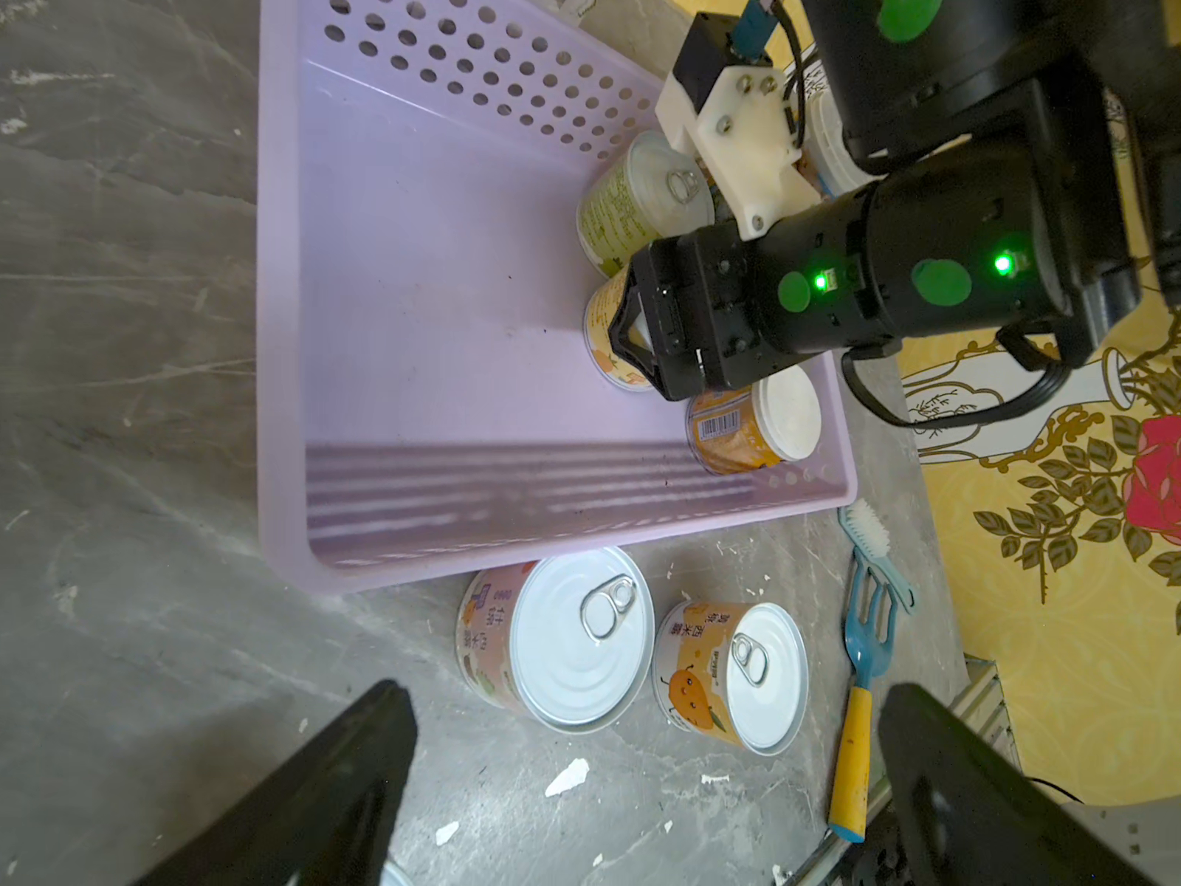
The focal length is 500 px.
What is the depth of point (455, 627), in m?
0.24
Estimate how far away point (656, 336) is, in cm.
22.7
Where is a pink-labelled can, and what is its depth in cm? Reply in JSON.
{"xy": [554, 638], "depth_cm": 21.1}
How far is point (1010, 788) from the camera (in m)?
0.07
